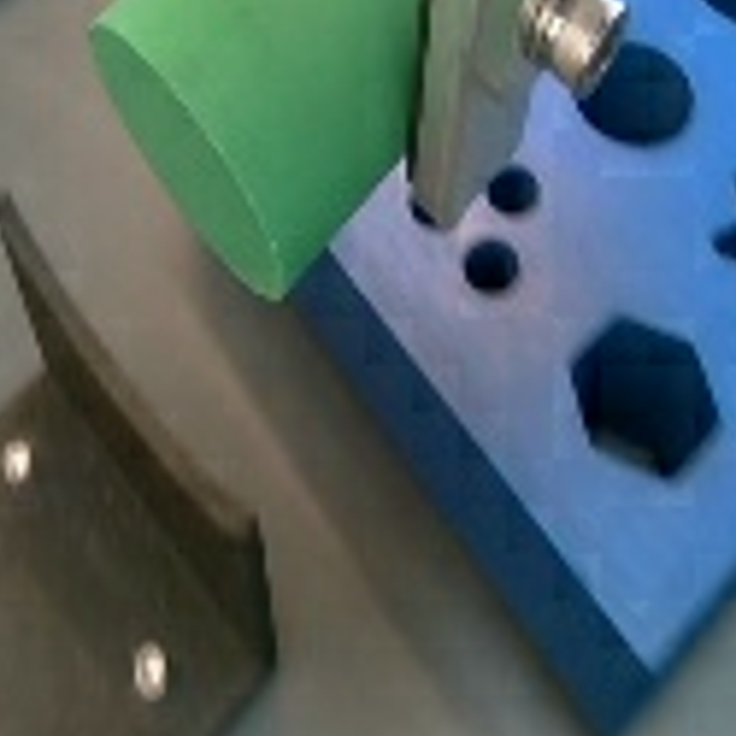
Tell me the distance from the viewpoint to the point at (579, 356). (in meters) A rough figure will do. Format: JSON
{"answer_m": 0.29}
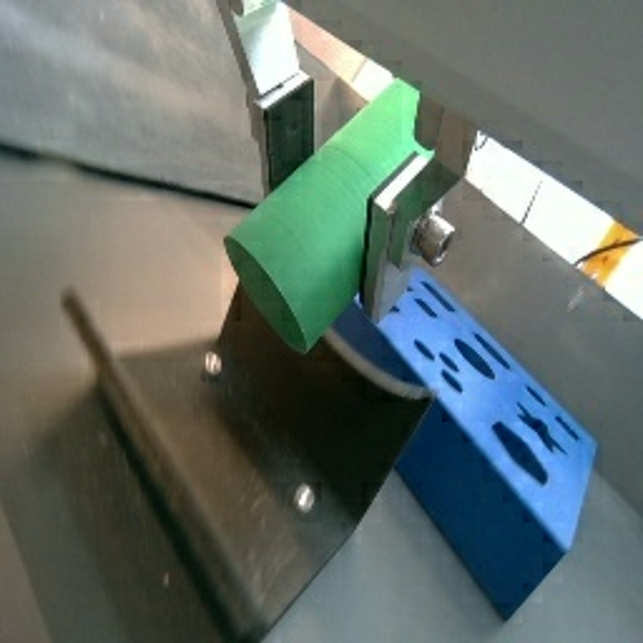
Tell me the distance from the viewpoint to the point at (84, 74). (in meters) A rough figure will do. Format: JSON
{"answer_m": 0.31}
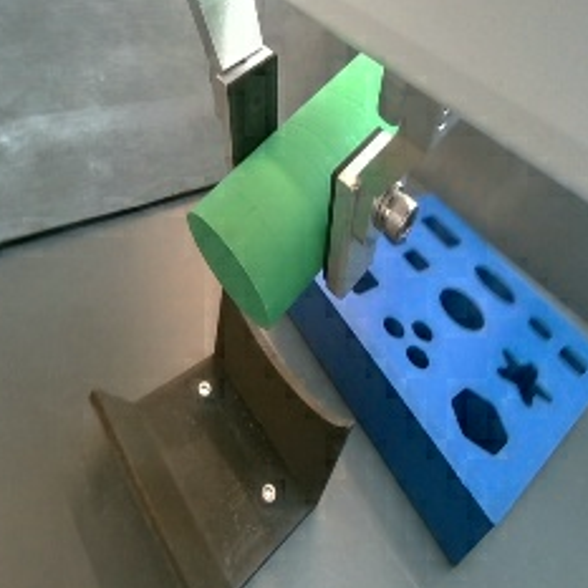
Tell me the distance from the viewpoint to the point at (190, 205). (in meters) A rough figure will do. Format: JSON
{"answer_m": 0.44}
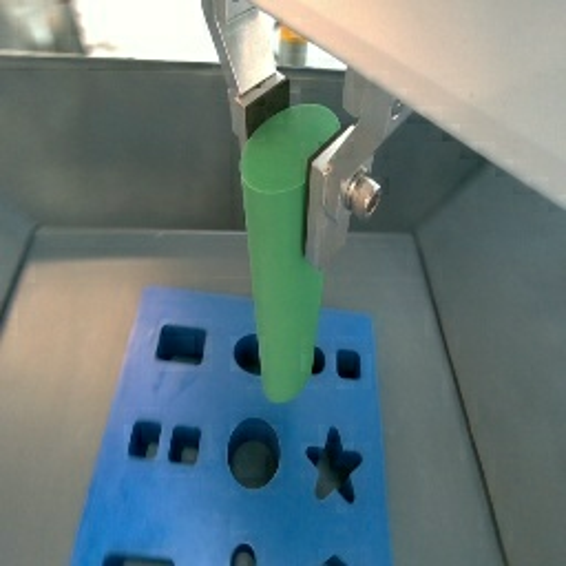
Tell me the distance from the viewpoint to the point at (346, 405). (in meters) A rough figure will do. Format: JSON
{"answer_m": 0.30}
